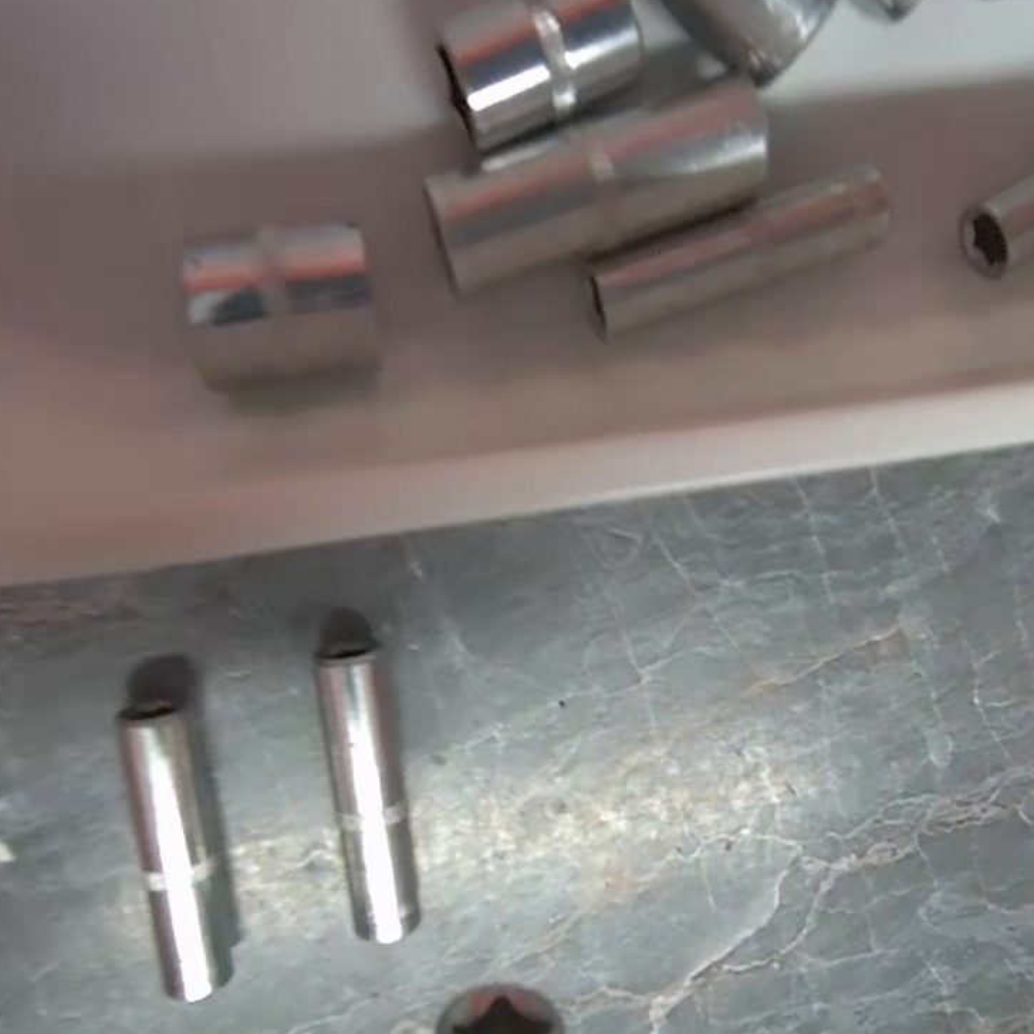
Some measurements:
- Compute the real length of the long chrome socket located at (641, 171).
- 1.9in.
